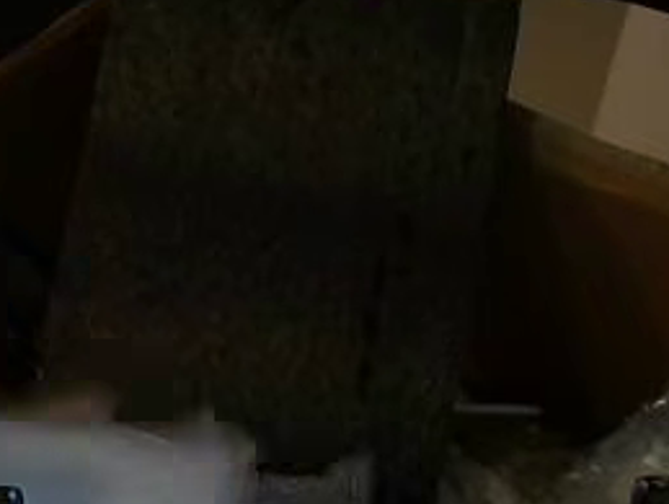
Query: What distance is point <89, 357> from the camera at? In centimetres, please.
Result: About 31.7cm from the camera.
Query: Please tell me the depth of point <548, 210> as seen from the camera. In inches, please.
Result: Point <548, 210> sits about 14.6in away.
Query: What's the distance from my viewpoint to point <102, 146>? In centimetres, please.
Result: Around 34.4cm.
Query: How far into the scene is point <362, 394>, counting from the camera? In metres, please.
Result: Looks like 0.315m.
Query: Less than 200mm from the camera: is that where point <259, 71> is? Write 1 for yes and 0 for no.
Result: 0
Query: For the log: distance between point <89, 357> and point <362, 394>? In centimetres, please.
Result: I'd say 8.5cm.
